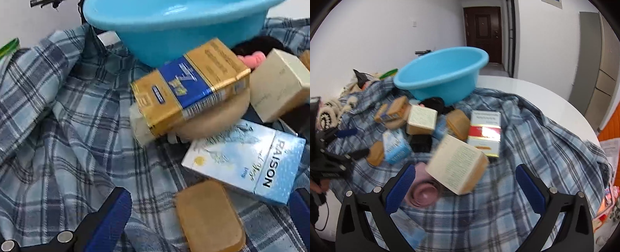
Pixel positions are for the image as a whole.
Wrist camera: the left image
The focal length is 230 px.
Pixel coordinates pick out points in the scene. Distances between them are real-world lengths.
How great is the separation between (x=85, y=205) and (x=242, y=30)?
0.242m

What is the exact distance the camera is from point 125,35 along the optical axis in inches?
10.46

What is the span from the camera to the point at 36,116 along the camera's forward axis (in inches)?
8.48

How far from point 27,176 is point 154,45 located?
0.696ft

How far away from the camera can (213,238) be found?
0.451 feet

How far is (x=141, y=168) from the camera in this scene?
0.219m

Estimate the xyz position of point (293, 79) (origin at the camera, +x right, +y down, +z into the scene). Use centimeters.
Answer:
(10.6, -3.7, 15.1)

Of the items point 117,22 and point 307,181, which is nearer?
point 307,181

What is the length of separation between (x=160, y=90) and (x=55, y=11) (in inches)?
70.65

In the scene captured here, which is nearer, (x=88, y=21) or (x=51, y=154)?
(x=51, y=154)

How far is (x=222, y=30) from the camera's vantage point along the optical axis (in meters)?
0.225

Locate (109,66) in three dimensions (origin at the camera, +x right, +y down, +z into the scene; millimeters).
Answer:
(-82, -100, 376)

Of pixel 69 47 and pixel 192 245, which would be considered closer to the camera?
pixel 192 245

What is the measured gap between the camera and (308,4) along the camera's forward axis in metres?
0.438

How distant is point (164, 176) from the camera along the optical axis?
20.0 centimetres

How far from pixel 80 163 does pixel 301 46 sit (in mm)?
319

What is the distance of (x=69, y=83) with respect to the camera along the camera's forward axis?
28.8 centimetres
